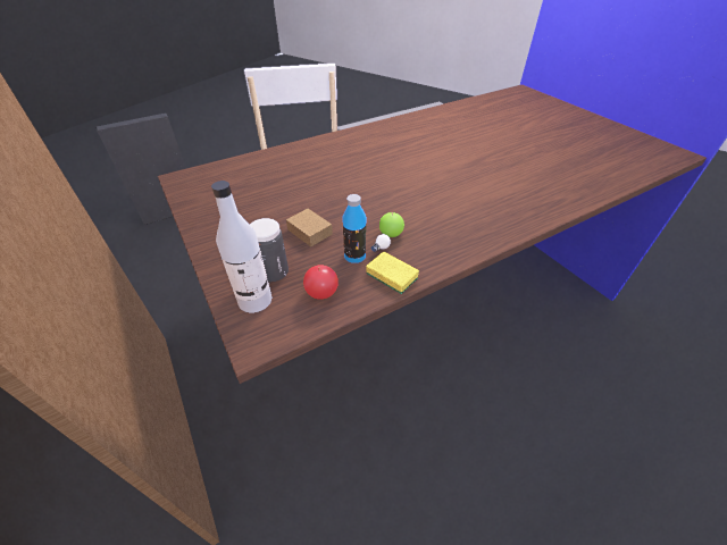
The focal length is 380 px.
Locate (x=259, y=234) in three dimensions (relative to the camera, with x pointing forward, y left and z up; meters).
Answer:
(0.821, 0.224, 0.082)

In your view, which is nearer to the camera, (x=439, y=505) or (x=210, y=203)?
(x=210, y=203)

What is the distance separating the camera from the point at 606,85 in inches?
60.90

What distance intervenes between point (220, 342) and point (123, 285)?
50.7cm

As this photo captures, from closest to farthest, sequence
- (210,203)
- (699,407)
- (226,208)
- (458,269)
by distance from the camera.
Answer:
(226,208), (458,269), (210,203), (699,407)

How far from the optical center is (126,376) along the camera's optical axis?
937 mm

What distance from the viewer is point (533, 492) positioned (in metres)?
1.273

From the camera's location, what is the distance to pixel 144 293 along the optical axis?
6.263 ft

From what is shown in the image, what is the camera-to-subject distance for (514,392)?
1529 millimetres

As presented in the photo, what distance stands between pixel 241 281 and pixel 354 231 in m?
0.280

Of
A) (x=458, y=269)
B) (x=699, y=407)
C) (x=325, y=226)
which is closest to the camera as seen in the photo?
(x=458, y=269)

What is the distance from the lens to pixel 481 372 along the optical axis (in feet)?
5.219

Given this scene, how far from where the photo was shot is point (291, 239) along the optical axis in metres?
1.028

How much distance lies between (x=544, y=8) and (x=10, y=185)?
1978 millimetres

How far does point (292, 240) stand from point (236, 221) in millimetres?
325

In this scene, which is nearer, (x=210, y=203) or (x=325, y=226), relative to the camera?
(x=325, y=226)

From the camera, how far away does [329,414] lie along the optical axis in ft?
4.797

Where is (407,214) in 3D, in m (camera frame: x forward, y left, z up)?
(1.109, -0.127, 0.170)

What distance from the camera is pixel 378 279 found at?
0.912 meters

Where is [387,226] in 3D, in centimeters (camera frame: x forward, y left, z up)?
(99.2, -6.4, 12.0)

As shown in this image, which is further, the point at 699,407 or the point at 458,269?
the point at 699,407

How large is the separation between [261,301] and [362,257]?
27.3 centimetres

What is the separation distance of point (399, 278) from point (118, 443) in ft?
2.126
